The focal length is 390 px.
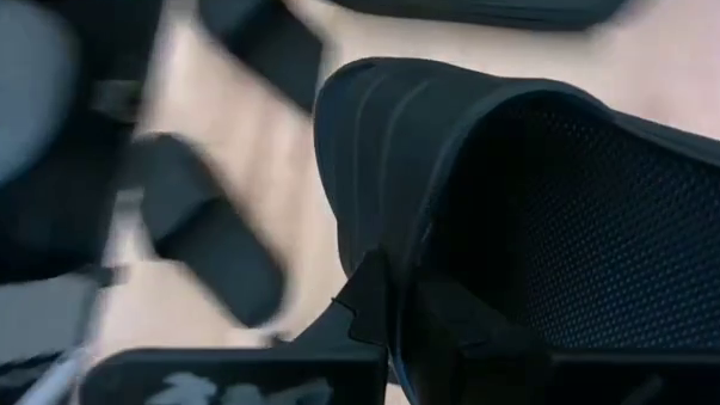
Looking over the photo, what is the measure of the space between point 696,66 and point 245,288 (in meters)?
0.528

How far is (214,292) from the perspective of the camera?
434mm

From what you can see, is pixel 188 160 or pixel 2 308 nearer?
pixel 188 160

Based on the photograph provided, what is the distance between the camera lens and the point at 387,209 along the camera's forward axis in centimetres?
10.9

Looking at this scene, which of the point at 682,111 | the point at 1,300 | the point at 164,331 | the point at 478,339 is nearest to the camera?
the point at 478,339

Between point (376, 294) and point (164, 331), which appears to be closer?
point (376, 294)

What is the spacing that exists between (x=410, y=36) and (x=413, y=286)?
1.448 ft

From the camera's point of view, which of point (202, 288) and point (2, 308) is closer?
point (202, 288)

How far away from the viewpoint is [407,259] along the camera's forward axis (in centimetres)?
9.3

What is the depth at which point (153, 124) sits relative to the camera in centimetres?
52.2

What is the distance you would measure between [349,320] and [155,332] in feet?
1.636

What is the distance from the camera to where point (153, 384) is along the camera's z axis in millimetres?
35

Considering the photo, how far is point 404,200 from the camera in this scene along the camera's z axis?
0.100 metres

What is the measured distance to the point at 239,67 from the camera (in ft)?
1.666

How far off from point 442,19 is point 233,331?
1.456ft

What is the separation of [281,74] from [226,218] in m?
0.182

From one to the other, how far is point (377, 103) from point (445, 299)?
8.1 cm

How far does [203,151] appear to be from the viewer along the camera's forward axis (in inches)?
19.63

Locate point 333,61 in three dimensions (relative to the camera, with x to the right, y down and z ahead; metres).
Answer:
(-0.032, -0.168, 0.460)

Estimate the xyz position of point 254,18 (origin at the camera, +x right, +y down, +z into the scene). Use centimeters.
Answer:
(-12.3, -21.5, 44.8)

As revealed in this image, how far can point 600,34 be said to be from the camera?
421 mm

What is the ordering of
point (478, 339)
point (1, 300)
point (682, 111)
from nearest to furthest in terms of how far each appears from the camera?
point (478, 339), point (682, 111), point (1, 300)

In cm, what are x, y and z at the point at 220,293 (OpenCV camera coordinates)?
(-15.7, 10.2, 43.2)
